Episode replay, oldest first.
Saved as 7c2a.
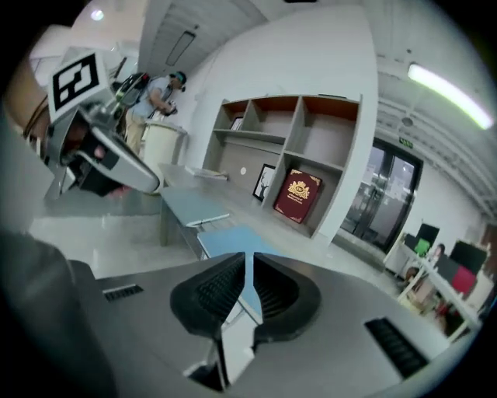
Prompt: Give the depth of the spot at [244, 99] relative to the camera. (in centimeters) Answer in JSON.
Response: {"answer_cm": 59.6}

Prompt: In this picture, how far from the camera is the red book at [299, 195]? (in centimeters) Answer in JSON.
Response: {"answer_cm": 50.7}

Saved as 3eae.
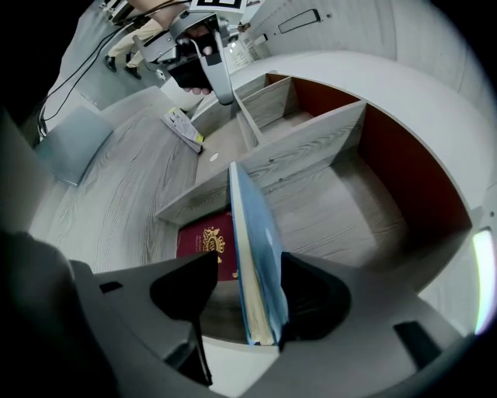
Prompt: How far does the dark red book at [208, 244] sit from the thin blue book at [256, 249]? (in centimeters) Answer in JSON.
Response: {"answer_cm": 18.9}

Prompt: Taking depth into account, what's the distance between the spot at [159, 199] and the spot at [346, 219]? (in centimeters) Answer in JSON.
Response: {"answer_cm": 47.7}

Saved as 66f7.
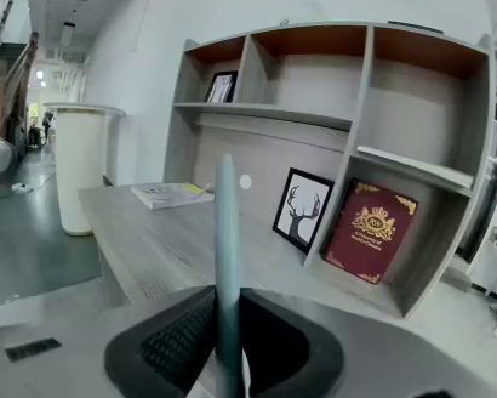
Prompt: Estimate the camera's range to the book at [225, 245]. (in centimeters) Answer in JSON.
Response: {"answer_cm": 11.1}

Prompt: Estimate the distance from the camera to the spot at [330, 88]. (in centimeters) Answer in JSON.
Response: {"answer_cm": 43.7}

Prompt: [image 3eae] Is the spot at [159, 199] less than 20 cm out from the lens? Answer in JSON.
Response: {"answer": false}

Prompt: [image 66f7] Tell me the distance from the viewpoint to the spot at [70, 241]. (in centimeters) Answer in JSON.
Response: {"answer_cm": 74.3}

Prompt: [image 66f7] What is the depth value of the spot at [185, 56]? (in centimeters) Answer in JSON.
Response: {"answer_cm": 56.1}

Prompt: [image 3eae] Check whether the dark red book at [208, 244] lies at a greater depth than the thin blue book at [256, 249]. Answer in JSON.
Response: {"answer": true}

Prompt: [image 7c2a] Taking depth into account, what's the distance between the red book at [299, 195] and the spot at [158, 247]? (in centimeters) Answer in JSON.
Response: {"answer_cm": 114.0}

